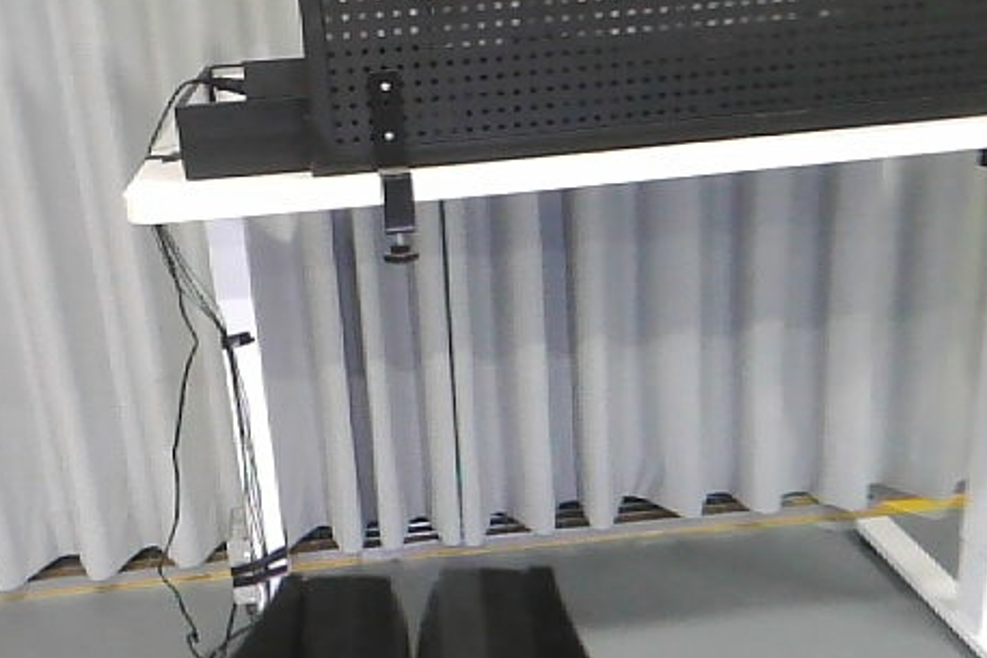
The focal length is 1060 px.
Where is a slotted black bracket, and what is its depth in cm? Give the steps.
Location: (383, 85)
Edges: (382, 70), (403, 261)
Apparent span = √((403 - 382)² + (261 - 70)²) = 192 px
True span ≈ 18.0 cm
Depth = focal length × true span / apparent span = 1060 × 18.0 / 192 = 99.4 cm
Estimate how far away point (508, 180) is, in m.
1.026
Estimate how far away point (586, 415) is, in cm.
188.6
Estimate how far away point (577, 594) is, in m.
1.796
